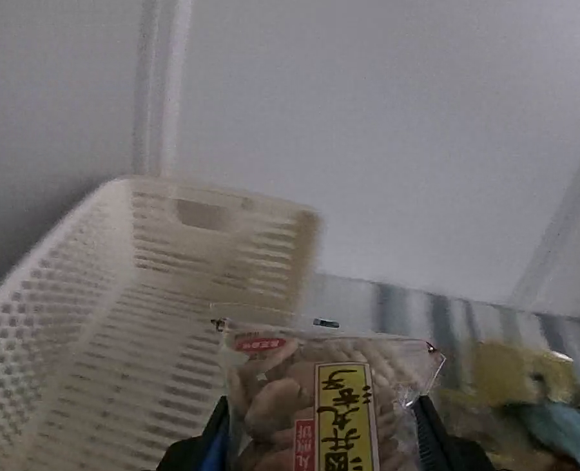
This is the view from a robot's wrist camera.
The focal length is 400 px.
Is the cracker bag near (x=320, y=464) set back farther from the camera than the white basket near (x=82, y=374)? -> nope
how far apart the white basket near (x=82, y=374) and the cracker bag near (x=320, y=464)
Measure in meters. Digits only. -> 0.260
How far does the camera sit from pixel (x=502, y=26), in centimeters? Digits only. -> 26.1
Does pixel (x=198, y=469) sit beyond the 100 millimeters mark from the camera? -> nope
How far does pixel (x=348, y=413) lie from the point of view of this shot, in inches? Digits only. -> 3.6
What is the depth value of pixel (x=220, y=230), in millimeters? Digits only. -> 325
